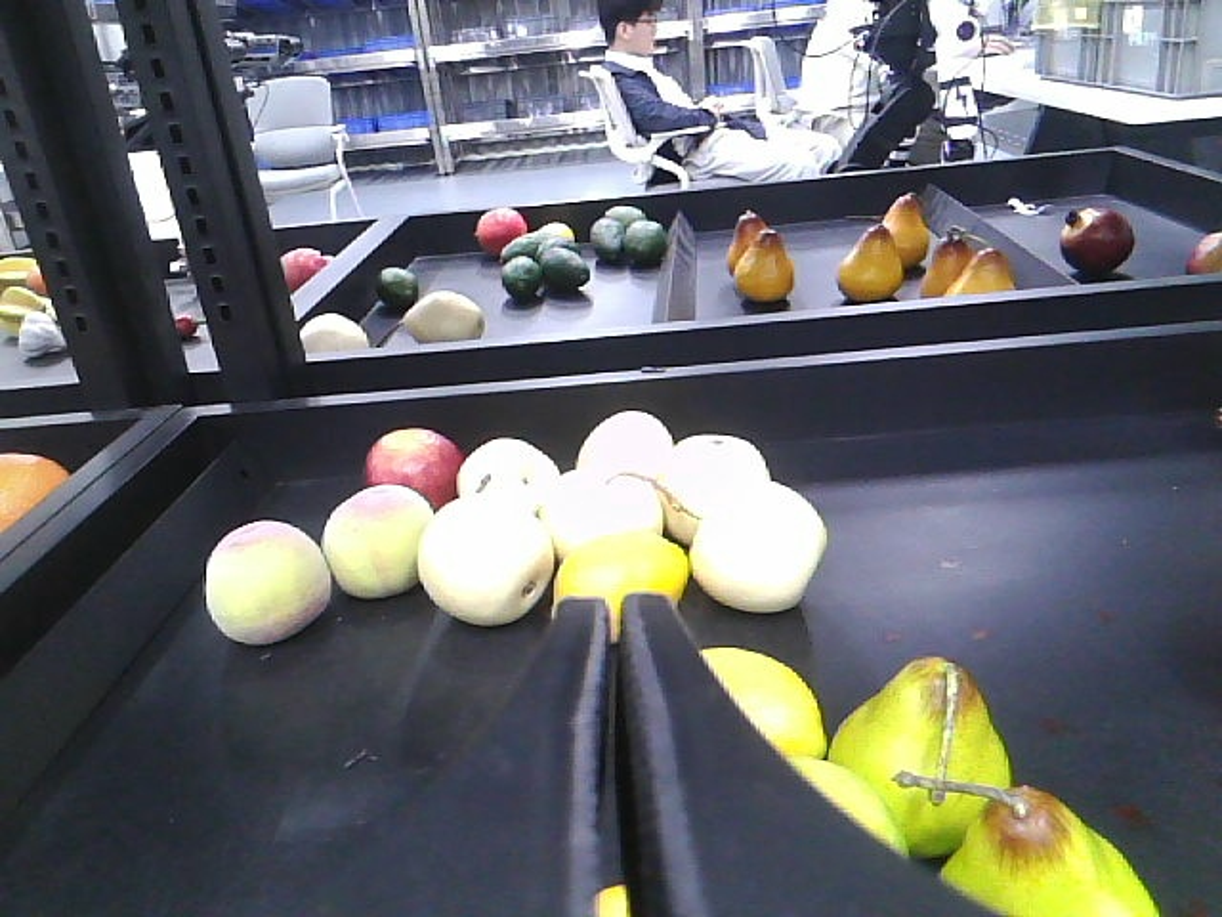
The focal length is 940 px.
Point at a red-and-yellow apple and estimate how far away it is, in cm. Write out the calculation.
Location: (264, 574)
Endpoints: (243, 525), (287, 637)
Size in pixels = √((287 − 243)² + (637 − 525)²) = 120 px
True size ≈ 7.8 cm
Depth = focal length × true size ÷ size in pixels = 940 × 7.8 ÷ 120 = 61.1 cm
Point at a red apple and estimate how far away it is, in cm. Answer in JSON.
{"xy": [1096, 237], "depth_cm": 108.9}
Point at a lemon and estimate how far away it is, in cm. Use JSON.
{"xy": [770, 692], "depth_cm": 44.0}
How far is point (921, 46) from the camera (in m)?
2.22
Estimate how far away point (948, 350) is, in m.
0.78
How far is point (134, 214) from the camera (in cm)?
85.3
